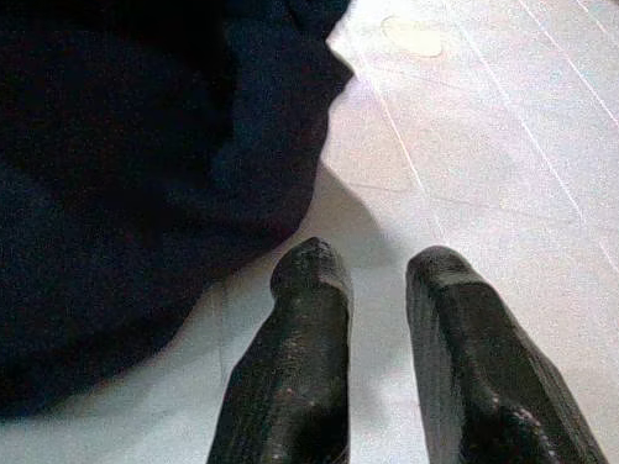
- How much is the distance from the spot at pixel (604, 402) to the spot at pixel (597, 331)?
(A) 0.04 m (B) 0.06 m
- (A) 0.04 m
- Work out whether the spot at pixel (461, 338) or the spot at pixel (493, 146) is the more distant one.
(A) the spot at pixel (461, 338) (B) the spot at pixel (493, 146)
- (B) the spot at pixel (493, 146)
- Going by depth from the camera, is the spot at pixel (581, 335) the nearer one relative to the spot at pixel (559, 54)?
(A) No (B) Yes
- (B) Yes
